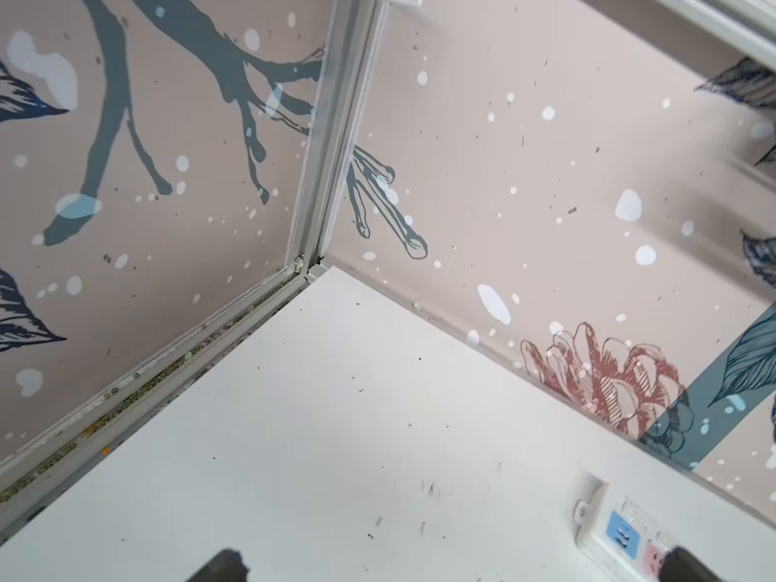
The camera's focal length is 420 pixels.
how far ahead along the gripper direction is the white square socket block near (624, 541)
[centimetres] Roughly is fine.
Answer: 22 centimetres.
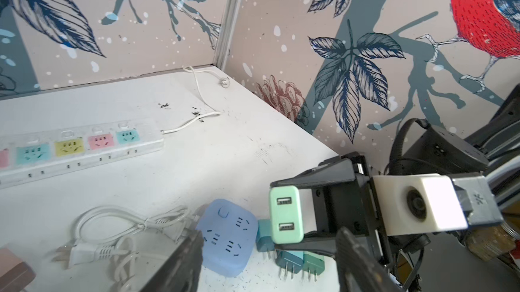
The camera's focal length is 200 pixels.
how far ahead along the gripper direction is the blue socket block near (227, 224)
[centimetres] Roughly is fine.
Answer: 17 centimetres.
